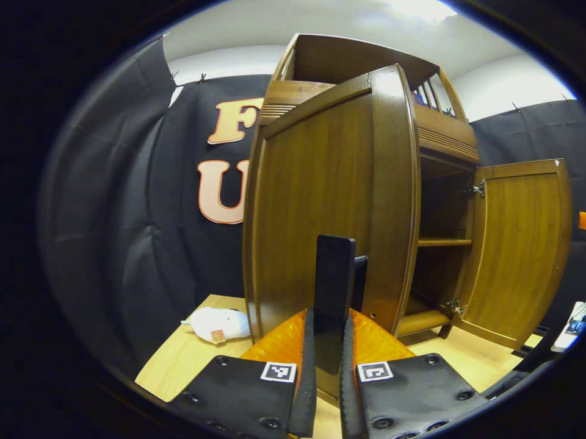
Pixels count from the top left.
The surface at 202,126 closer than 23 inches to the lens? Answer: Nope
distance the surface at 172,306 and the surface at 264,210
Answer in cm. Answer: 90.1
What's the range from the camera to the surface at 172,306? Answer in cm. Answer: 76.7
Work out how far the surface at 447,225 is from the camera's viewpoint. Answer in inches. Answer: 18.1
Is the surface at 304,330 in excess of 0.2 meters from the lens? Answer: Nope
